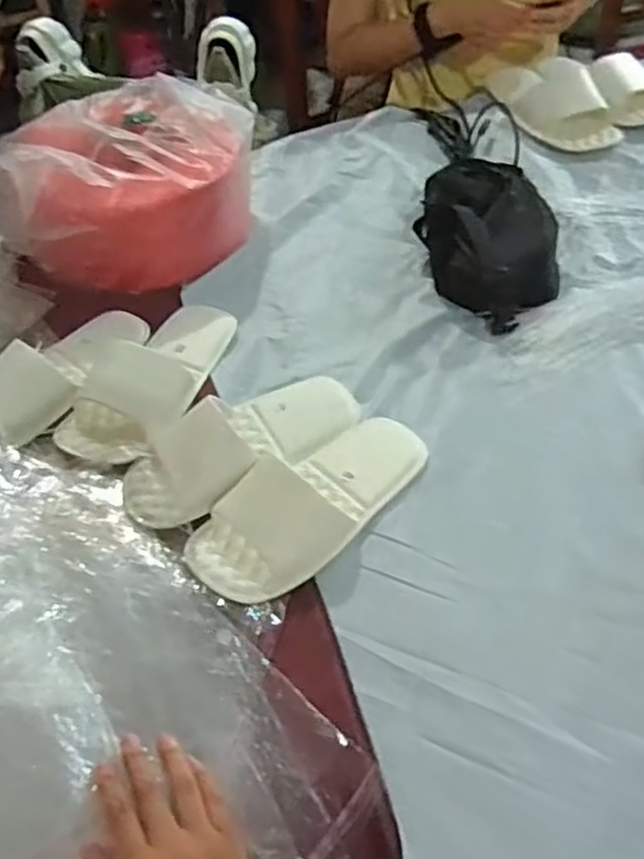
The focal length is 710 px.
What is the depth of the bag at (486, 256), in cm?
77.8
